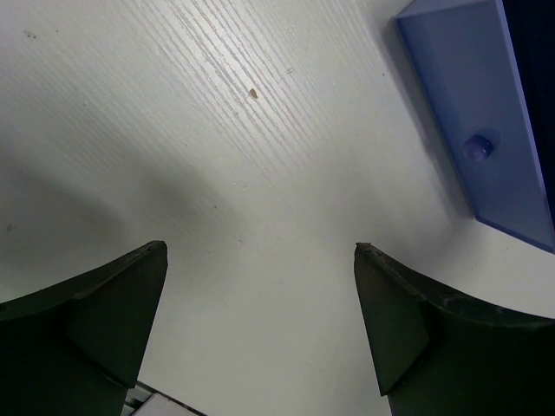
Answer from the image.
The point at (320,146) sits 25.1 cm from the camera.
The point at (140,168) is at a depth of 20.9 cm.
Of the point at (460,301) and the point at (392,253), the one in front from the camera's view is the point at (460,301).
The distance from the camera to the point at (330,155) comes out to 25.7 cm.
